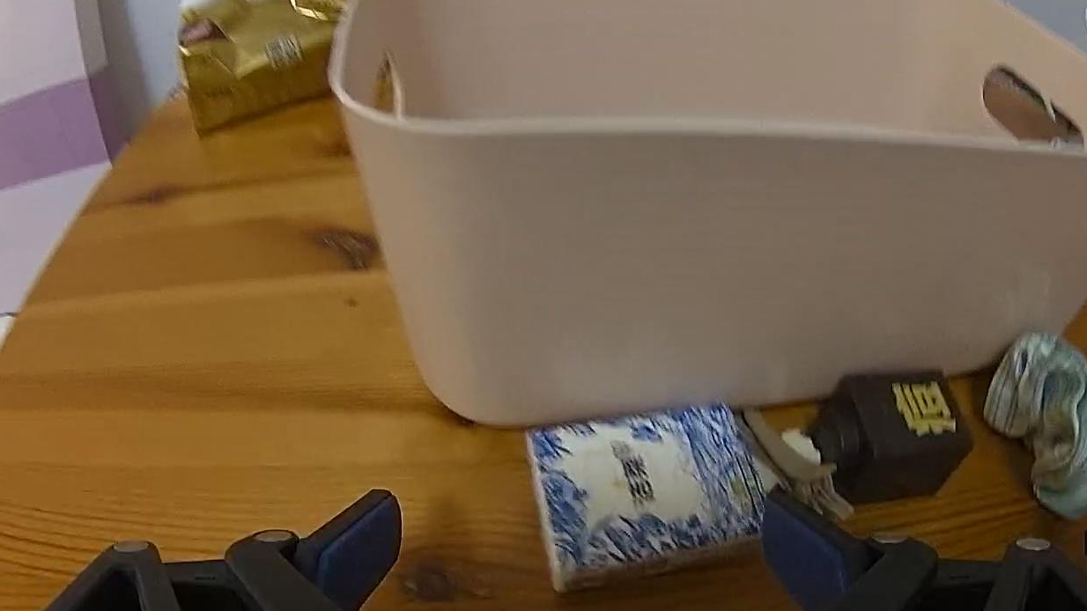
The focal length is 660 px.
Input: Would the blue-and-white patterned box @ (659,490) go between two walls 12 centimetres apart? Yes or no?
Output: Yes.
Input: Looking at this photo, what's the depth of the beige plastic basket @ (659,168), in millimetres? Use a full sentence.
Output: The beige plastic basket @ (659,168) has a depth from the camera of 130 millimetres.
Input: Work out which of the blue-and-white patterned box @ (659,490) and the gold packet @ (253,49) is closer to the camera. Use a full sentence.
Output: Checking the blue-and-white patterned box @ (659,490) against the gold packet @ (253,49), the one with less depth is the blue-and-white patterned box.
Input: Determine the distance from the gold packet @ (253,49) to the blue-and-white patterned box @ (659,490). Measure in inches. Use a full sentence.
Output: The gold packet @ (253,49) and the blue-and-white patterned box @ (659,490) are 14.1 inches apart.
